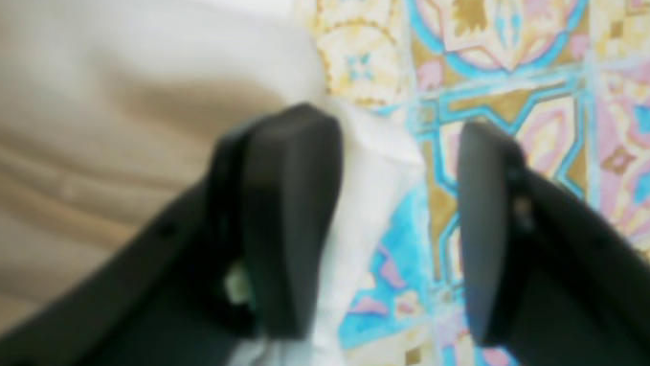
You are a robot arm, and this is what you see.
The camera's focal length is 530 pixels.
### The surface at [429, 340] closer than the surface at [121, 81]? Write 1 for yes and 0 for no.
0

### Compare the surface at [264, 71] with the surface at [578, 262]: which one is closer to the camera? Use a full sentence.
Of the surface at [264, 71] and the surface at [578, 262], the shallower in depth is the surface at [578, 262].

### i need the depth for the surface at [33, 97]
Use a full sentence.
The camera's distance to the surface at [33, 97] comes out to 16.4 centimeters.

